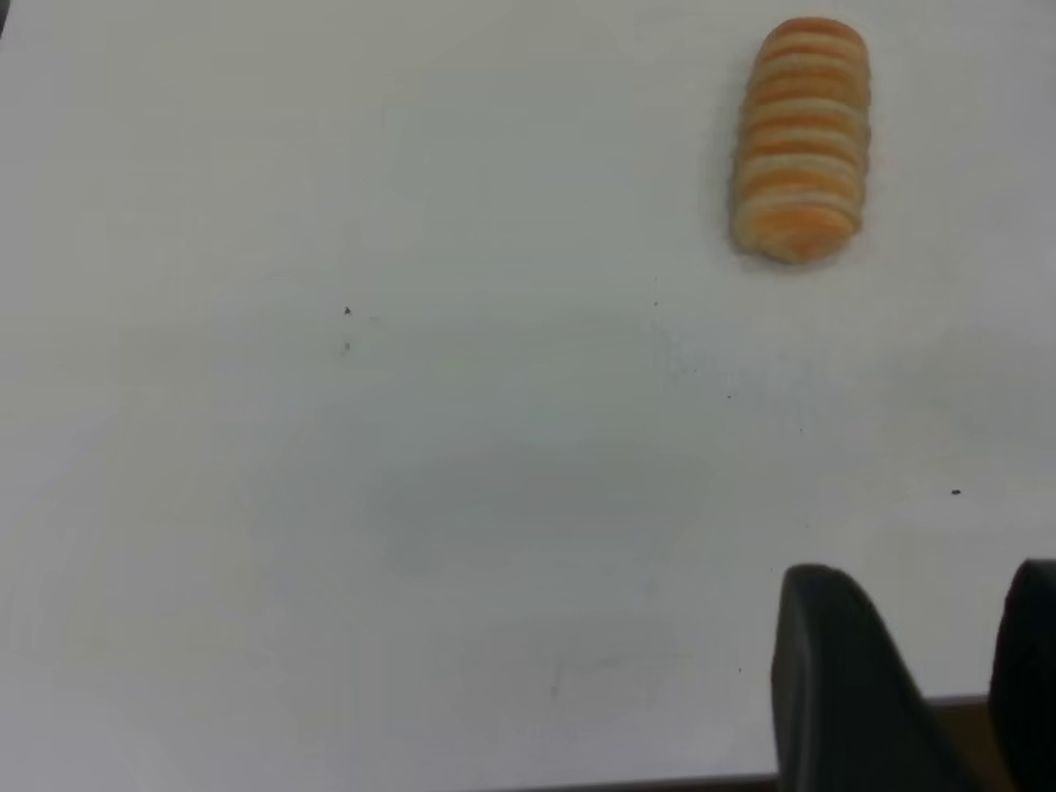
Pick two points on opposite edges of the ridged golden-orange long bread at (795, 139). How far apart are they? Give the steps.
Physical size ≈ 6.4 cm
Edge pixels: (737, 134), (868, 147)
Apparent size = √((868 − 737)² + (147 − 134)²) = 132 px
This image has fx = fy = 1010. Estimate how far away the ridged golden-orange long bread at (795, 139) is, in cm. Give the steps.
Depth = focal length × physical size ÷ apparent size = 1010 × 6.4 ÷ 132 = 49.0 cm
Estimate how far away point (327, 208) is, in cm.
53.5
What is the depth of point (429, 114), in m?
0.562
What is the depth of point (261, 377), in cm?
49.1
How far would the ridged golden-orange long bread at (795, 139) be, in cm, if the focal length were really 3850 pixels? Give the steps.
Depth = focal length × physical size ÷ apparent size = 3850 × 6.4 ÷ 132 = 186.7 cm
